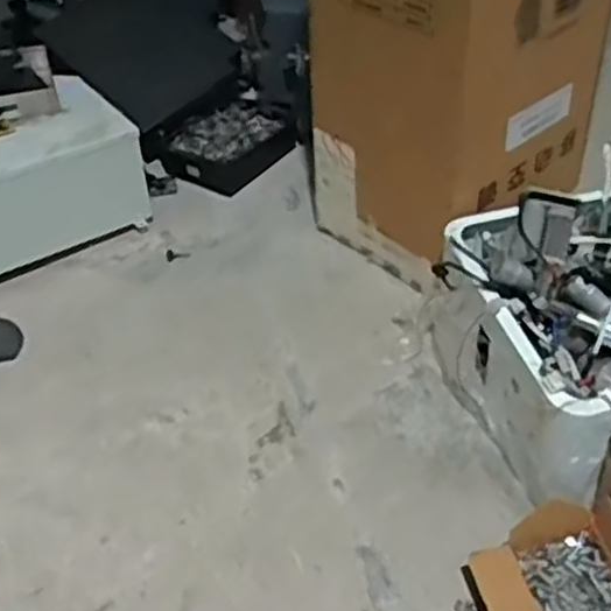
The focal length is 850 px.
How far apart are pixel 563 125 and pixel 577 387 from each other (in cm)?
47.6

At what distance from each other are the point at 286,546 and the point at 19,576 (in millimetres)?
315

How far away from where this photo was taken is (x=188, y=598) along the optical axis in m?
1.048

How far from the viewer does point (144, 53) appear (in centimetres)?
164.7

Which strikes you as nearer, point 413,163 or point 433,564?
point 433,564

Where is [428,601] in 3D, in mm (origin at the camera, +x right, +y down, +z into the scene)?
(145, 342, 1015)

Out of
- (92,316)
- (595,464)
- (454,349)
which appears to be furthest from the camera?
(92,316)

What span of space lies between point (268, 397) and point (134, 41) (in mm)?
804

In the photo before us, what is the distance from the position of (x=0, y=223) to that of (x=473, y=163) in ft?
2.480

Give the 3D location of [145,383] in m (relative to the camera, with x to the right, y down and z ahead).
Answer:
(-0.235, 0.113, 1.301)

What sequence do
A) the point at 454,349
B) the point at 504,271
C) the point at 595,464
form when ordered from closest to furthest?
the point at 595,464 → the point at 504,271 → the point at 454,349

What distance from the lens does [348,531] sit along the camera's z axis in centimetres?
109.2

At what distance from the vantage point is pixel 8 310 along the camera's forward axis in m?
1.408

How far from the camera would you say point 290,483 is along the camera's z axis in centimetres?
115.1

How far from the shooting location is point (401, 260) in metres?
1.363

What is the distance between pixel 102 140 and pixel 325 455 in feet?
2.095

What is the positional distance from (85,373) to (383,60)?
63.9cm

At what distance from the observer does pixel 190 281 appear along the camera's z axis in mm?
1459

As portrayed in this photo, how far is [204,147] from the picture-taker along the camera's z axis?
5.234 feet

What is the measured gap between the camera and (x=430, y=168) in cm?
120.9

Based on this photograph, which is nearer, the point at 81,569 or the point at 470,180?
the point at 81,569

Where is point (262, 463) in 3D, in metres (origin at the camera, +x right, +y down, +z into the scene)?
(-0.055, 0.210, 1.172)

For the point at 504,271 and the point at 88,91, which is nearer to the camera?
the point at 504,271
